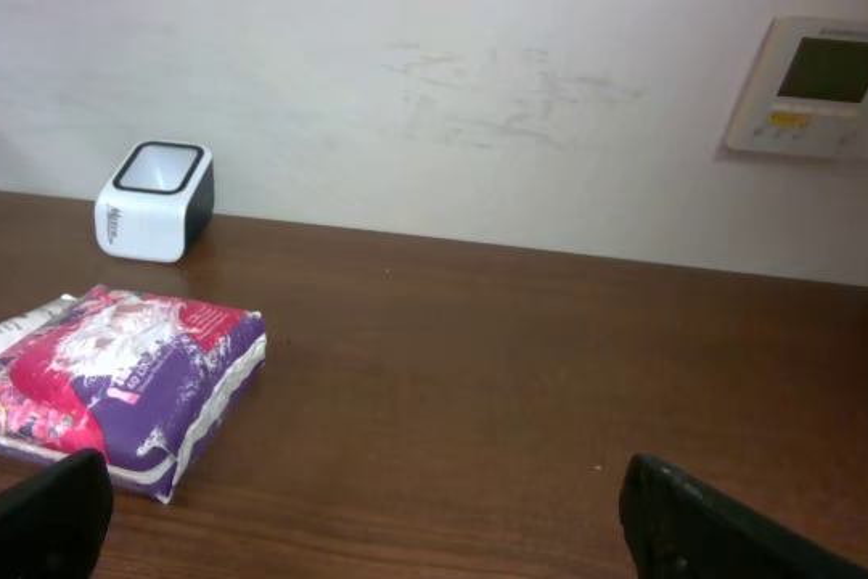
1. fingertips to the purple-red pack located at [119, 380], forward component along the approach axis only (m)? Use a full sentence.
Along the tool axis, the purple-red pack located at [119, 380] sits beyond the tool tip by 0.157 meters.
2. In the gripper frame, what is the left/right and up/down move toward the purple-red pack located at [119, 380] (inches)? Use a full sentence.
Aligning the claw with the purple-red pack located at [119, 380] in the tool frame takes 5.1 inches to the left and 3.5 inches down.
